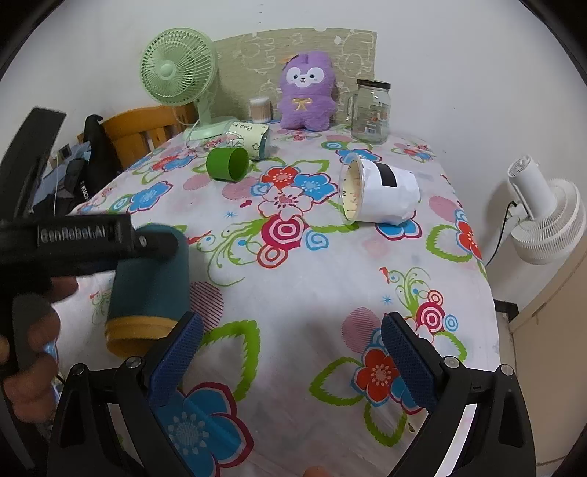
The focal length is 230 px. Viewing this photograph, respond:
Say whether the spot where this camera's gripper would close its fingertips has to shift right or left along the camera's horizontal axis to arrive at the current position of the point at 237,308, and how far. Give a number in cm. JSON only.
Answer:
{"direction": "left", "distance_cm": 4.5}

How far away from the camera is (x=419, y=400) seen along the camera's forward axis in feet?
0.21

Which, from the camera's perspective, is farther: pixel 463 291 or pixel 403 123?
pixel 403 123

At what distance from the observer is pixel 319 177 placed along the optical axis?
0.32 metres

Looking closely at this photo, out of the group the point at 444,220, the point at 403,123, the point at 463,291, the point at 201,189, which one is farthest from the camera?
the point at 403,123

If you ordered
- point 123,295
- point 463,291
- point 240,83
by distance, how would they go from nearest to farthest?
point 123,295
point 463,291
point 240,83

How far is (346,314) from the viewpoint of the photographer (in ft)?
0.55

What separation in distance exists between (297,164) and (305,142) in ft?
0.35

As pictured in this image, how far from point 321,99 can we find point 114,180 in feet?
1.73

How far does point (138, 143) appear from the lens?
2.380ft

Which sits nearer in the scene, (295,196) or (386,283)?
(386,283)

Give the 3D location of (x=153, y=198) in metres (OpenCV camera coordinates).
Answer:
(-0.225, -0.085, 0.311)

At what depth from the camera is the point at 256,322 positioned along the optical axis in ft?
0.55

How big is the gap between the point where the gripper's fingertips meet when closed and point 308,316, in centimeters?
4.5

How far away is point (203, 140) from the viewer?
0.50 m

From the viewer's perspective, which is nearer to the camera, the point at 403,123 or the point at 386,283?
the point at 386,283

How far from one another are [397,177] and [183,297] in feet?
0.71

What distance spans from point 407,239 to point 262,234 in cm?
15.6

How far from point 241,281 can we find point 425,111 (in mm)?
606

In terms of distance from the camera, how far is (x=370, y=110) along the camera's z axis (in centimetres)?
37.5

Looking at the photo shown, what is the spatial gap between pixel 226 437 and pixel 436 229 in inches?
11.58

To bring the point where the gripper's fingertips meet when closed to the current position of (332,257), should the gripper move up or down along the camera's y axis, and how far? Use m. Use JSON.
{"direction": "up", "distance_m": 0.030}

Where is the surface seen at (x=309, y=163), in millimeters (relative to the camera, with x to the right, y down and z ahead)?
(29, -145, 352)

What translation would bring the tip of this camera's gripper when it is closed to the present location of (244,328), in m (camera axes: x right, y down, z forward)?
(-0.037, 0.023, 0.036)

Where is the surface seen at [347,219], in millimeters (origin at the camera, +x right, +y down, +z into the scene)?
(62, -35, 244)

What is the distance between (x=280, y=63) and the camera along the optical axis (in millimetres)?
456

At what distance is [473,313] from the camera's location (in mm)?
154
